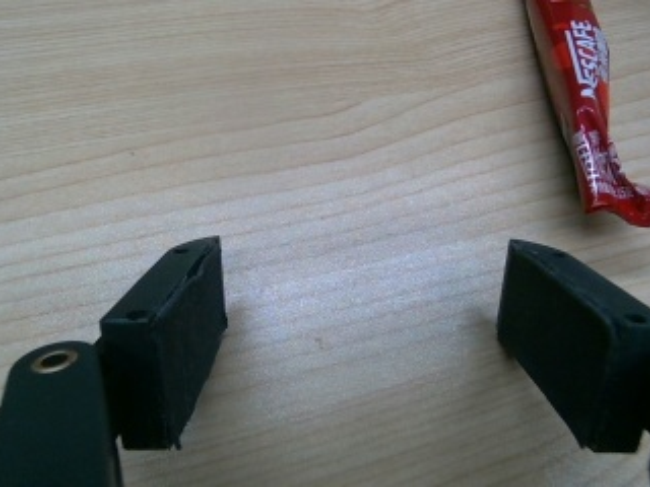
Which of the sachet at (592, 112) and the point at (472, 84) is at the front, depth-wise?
The sachet at (592, 112).

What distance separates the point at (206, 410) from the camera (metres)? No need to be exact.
0.10 metres.

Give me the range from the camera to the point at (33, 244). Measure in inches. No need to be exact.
5 inches.

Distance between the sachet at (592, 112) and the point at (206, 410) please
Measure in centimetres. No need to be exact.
12 centimetres.

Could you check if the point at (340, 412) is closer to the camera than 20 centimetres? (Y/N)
Y.

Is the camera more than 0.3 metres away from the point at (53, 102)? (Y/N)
N.

